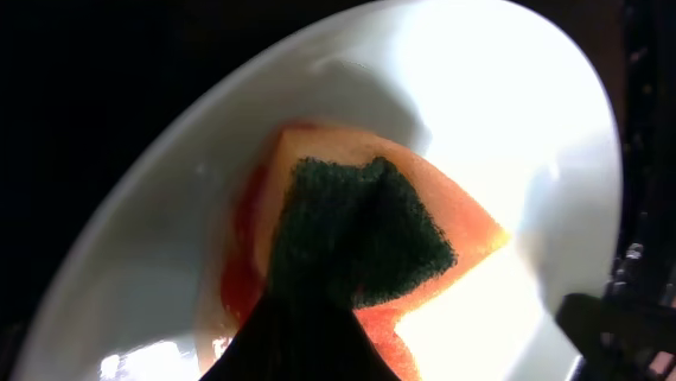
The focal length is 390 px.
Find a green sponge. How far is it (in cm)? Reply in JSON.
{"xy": [361, 246], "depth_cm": 9.1}
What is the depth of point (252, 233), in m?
0.095
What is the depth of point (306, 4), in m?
0.089
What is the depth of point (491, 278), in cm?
14.7
